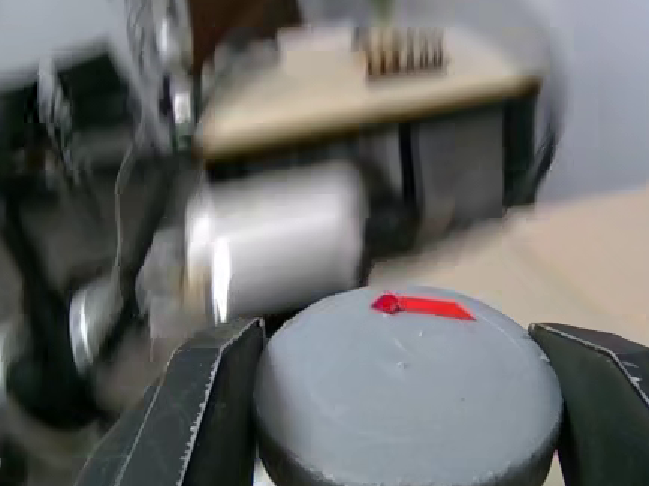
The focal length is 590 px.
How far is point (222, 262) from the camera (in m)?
0.144
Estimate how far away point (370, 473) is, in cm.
7.5
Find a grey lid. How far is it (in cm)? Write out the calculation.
Position in the image: (405, 403)
Endpoints: (256, 420), (561, 412)
Span in the image = √((561 − 256)² + (420 − 412)²) = 305 px
Real span ≈ 4.4 cm
Distance from the camera = focal length × real span ÷ span in the image = 590 × 4.4 ÷ 305 = 8.5 cm
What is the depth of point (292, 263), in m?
0.144
